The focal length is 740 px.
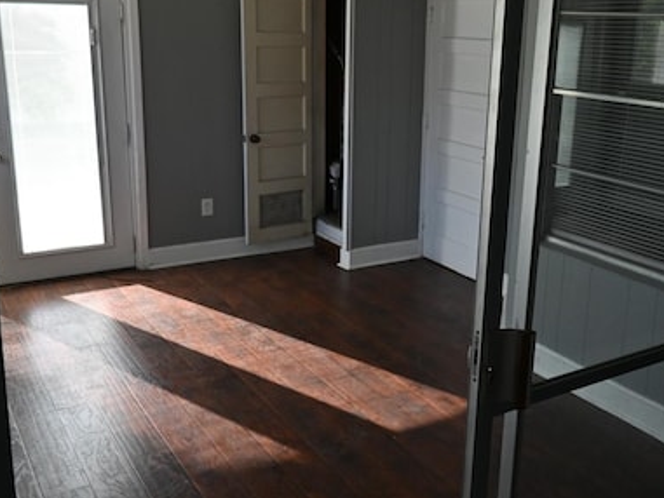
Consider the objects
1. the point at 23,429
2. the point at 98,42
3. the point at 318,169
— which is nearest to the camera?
the point at 23,429

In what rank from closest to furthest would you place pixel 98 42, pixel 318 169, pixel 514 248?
pixel 514 248
pixel 98 42
pixel 318 169

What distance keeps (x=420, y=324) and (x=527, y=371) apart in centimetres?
298

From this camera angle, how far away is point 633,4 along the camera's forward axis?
1364mm

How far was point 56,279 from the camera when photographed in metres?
5.16

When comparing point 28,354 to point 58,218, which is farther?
point 58,218

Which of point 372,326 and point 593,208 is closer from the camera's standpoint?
point 593,208

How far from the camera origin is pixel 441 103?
5191 mm

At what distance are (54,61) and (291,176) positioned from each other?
177 cm

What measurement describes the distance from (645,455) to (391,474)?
4.46 feet

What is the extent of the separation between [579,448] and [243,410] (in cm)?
204

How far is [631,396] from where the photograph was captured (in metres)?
1.60

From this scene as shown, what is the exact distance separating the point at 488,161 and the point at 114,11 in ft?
13.8

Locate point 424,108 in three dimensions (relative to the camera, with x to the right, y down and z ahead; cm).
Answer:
(68, -103, 536)

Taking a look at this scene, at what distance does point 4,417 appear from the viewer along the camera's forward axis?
107 cm

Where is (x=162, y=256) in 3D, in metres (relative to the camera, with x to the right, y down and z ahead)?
(-1.19, 0.05, 5.41)

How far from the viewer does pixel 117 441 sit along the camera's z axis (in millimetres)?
3176

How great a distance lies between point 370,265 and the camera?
5430 millimetres

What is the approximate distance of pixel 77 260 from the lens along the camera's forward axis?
5.22 meters

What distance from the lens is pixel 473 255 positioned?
5.15m

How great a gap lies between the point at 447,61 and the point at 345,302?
1.82 meters

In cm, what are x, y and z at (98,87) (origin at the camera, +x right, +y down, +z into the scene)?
(-151, -105, 496)

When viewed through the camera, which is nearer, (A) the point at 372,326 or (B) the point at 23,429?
(B) the point at 23,429
